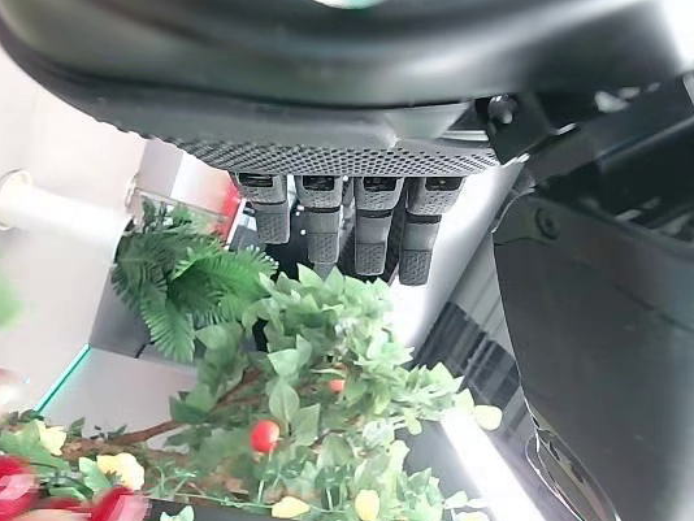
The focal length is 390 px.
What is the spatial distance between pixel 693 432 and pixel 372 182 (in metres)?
0.087

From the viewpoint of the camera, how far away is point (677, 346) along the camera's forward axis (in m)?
0.056

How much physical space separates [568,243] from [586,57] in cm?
2.6

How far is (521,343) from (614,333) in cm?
2.4

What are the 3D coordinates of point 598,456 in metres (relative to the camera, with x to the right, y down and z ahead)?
(0.050, 0.039, 0.076)

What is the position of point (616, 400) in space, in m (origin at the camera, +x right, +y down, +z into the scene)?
(0.047, 0.025, 0.068)

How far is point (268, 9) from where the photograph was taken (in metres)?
0.047

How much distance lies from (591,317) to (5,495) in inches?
6.20

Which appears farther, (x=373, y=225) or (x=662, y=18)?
(x=373, y=225)

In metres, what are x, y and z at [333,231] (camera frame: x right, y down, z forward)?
(-0.005, -0.012, 0.170)

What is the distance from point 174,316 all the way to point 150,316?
8.1 centimetres

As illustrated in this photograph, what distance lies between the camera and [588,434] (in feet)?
0.252

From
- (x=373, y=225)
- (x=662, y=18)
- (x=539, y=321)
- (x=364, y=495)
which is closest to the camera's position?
(x=662, y=18)

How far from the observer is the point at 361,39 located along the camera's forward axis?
0.049 meters

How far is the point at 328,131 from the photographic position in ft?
0.206

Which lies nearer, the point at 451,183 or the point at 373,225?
the point at 451,183

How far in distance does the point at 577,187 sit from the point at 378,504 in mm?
397

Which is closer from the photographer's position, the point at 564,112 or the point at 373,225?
the point at 564,112

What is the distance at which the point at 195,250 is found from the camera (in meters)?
1.405

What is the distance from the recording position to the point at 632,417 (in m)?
0.067

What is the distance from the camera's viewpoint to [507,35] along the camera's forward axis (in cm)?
4.8

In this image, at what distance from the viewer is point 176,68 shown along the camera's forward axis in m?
0.054

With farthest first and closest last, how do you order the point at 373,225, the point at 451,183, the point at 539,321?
the point at 373,225
the point at 451,183
the point at 539,321
